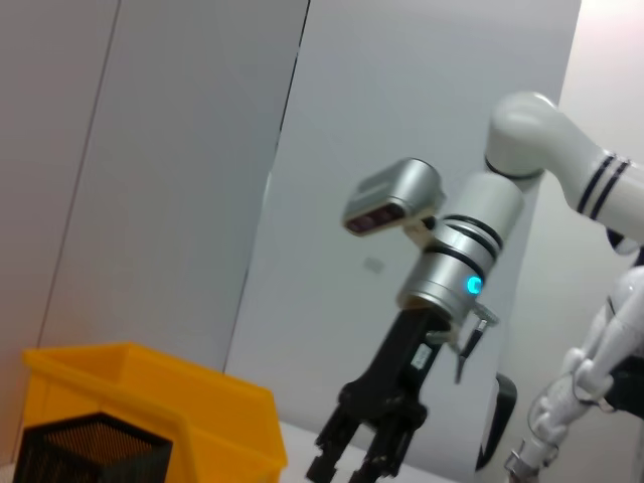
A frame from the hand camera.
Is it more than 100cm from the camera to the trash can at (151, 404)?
No.
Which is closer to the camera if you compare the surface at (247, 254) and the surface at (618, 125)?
The surface at (247, 254).
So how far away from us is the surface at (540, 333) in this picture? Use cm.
245.5cm.
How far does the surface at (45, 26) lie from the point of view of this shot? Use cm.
52.2cm.
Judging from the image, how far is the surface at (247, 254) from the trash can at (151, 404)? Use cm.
48.0cm.
